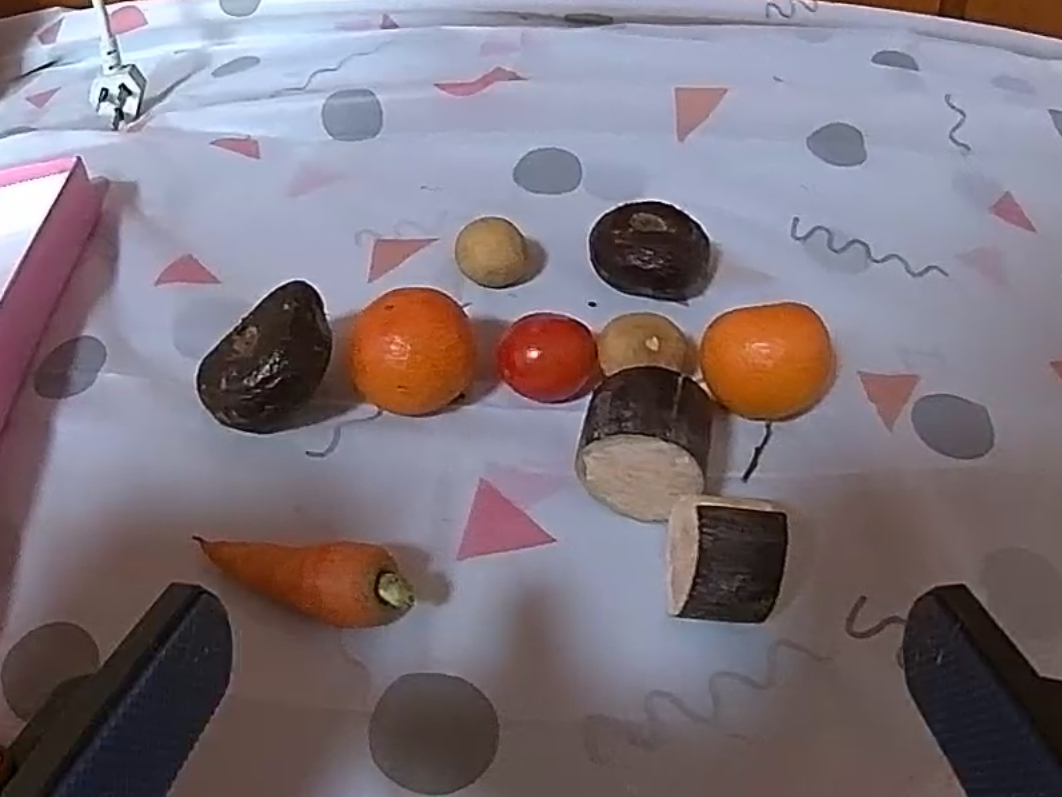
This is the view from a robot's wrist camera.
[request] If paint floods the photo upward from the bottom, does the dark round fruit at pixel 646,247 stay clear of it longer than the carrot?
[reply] yes
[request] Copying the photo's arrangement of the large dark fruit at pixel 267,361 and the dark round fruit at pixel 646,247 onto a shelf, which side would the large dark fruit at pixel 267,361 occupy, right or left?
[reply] left
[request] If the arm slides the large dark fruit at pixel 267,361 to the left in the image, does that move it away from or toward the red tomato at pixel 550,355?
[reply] away from
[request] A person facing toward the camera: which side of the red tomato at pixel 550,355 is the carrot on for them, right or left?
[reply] right
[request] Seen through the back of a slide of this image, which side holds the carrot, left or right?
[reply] right
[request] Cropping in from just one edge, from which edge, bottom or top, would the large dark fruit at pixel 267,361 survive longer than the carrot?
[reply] bottom
